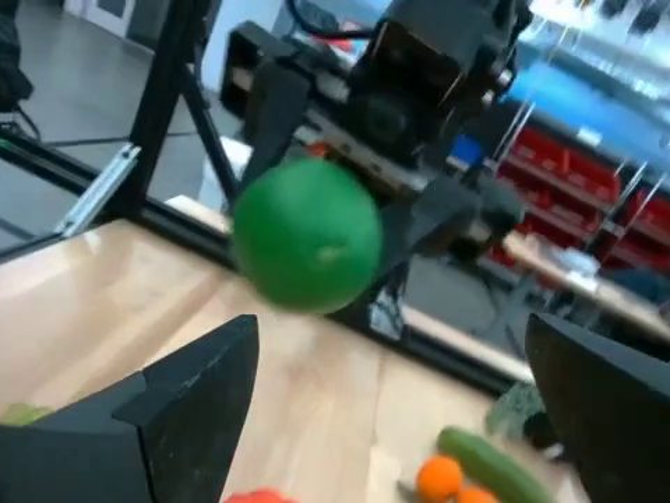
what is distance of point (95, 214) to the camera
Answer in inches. 23.3 in
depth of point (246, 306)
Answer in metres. 0.589 m
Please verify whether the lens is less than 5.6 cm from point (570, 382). no
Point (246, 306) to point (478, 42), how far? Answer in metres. 0.457 m
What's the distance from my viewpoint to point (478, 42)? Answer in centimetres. 20.3 cm
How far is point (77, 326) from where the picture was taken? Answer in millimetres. 428 mm
